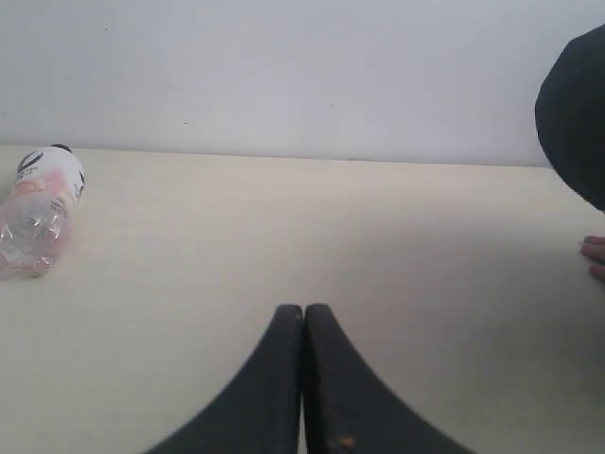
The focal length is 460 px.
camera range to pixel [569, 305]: 42.9 centimetres
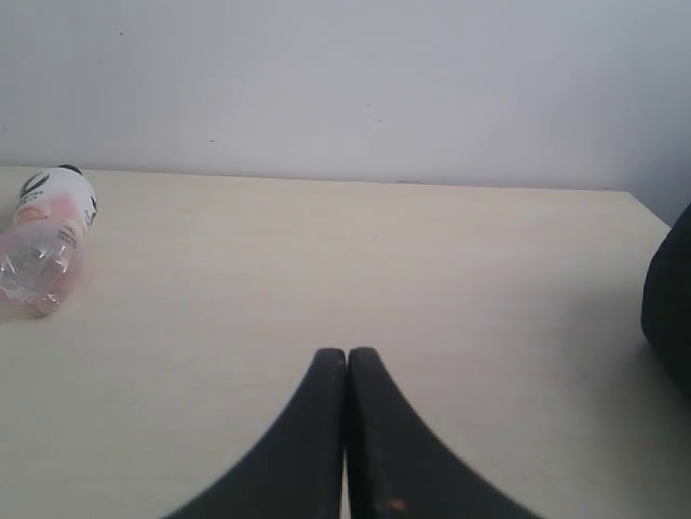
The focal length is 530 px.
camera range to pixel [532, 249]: 55.3 centimetres
